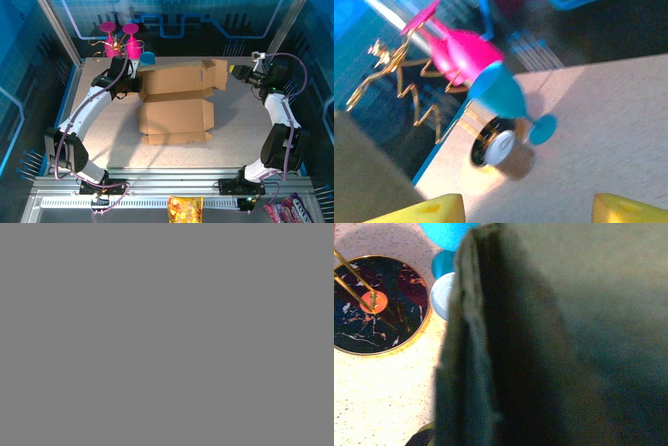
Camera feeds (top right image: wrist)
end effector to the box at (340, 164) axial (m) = 0.06
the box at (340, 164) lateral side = left
